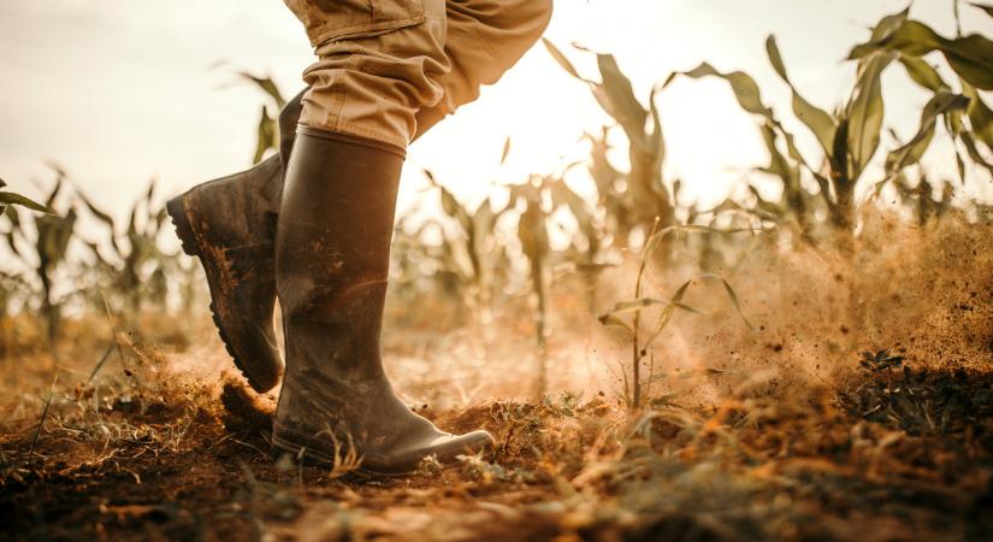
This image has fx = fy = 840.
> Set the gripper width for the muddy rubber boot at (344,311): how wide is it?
approximately 115 millimetres
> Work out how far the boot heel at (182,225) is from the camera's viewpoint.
approximately 1081 millimetres
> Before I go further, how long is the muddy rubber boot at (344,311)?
approximately 389 millimetres
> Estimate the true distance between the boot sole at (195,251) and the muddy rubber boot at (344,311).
approximately 258 millimetres
